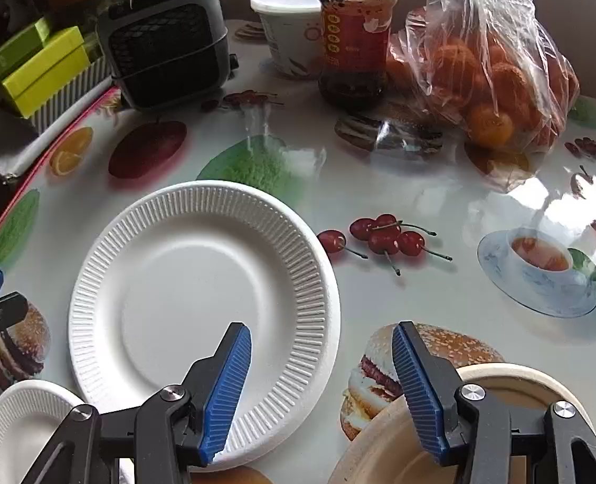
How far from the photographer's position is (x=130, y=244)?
0.650 ft

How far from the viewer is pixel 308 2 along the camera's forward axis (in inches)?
9.60

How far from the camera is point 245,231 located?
7.75 inches

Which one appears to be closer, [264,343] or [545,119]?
[264,343]

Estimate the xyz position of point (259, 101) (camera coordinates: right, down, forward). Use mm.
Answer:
(-39, -137, 296)

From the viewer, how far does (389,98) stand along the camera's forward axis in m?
0.285

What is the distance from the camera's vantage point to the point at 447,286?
18.1 centimetres

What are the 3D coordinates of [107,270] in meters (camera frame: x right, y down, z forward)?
(-0.128, 0.019, 0.191)

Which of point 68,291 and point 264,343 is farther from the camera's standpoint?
point 68,291

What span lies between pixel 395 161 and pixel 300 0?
183mm

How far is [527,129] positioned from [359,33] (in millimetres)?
156

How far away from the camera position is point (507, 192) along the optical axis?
0.706 ft

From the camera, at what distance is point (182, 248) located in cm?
19.9

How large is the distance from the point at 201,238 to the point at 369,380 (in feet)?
0.431

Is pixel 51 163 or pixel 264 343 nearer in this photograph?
pixel 264 343

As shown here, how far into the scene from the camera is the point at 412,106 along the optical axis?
0.909 feet

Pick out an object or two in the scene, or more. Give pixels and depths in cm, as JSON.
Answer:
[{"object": "red-lidded sauce jar", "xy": [355, 32], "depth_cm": 21.2}]
